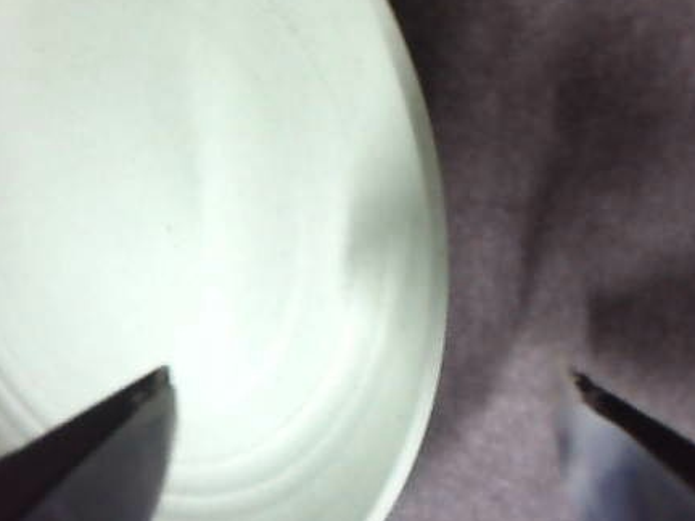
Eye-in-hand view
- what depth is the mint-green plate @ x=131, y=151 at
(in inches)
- I'd estimate 6.9 in.
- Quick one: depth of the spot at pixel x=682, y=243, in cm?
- Estimated at 12.7 cm.
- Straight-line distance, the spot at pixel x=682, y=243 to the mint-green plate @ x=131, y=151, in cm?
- roughly 12.3 cm
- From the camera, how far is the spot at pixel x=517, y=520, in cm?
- Estimated at 15.6 cm.
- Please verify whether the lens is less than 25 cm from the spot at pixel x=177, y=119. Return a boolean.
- true
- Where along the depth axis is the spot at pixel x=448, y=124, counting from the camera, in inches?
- Maybe 5.6 in.
